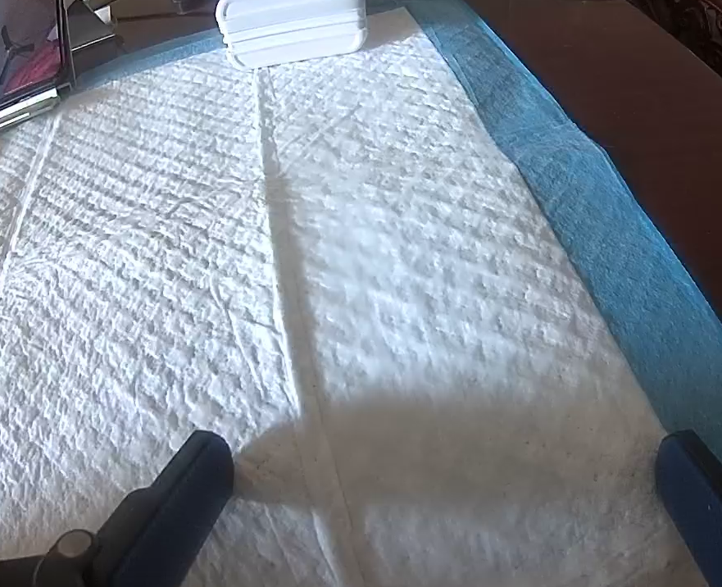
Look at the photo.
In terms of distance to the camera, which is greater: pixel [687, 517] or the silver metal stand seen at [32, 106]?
the silver metal stand seen at [32, 106]

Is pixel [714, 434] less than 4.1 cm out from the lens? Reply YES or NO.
NO

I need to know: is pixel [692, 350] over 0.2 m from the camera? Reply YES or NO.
NO

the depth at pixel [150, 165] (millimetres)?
193 mm

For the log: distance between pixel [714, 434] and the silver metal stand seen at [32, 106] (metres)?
0.347 m

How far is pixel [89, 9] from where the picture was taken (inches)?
10.5 in

